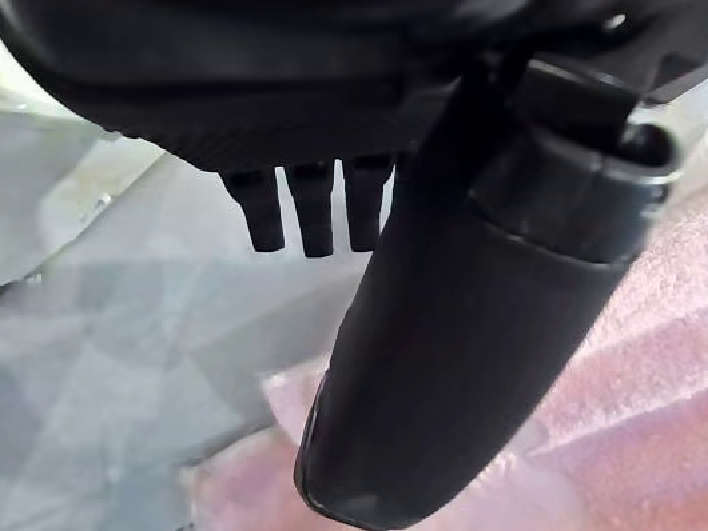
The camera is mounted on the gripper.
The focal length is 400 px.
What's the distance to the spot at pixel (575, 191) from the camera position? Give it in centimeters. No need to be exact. 5 cm
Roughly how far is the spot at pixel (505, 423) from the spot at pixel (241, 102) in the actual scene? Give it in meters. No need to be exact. 0.07 m
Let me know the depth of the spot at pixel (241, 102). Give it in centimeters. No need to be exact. 6 cm
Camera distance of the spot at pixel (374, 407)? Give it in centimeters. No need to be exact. 7 cm
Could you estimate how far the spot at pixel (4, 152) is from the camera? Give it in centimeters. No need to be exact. 15 cm
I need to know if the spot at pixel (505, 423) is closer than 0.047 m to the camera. no
